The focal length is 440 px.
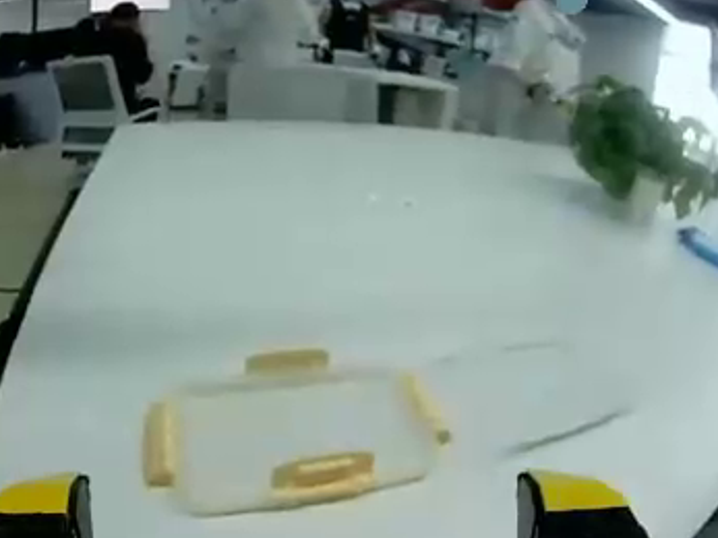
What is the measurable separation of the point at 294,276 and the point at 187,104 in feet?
9.504

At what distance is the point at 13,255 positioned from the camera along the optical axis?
5.554 ft

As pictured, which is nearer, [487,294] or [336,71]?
[487,294]

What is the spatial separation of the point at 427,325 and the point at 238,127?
0.833 meters

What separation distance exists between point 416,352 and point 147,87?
2155 mm

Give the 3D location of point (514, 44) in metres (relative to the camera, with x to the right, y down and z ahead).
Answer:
(0.648, -0.892, 1.527)

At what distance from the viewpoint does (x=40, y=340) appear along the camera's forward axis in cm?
30.8

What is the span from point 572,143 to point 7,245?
2492mm

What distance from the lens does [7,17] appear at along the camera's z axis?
3.045 meters

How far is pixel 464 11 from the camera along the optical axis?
4256mm

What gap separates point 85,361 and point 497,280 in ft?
1.478

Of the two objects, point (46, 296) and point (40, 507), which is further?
point (46, 296)

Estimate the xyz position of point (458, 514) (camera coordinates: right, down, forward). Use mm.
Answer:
(67, 155, 244)

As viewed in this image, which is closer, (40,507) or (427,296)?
(40,507)

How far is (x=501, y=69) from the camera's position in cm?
161.2

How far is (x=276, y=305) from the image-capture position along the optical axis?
0.414 meters

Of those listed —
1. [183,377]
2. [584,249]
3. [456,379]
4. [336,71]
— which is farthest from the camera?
[336,71]

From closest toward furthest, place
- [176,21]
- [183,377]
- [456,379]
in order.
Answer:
[183,377] → [456,379] → [176,21]

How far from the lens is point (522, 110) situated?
1.625m

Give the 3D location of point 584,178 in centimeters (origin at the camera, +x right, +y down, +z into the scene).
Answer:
(64.9, -25.3, 111.9)

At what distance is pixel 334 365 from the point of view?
1.156ft

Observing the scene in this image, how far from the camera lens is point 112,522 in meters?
0.195

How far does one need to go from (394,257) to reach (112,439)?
0.373 m
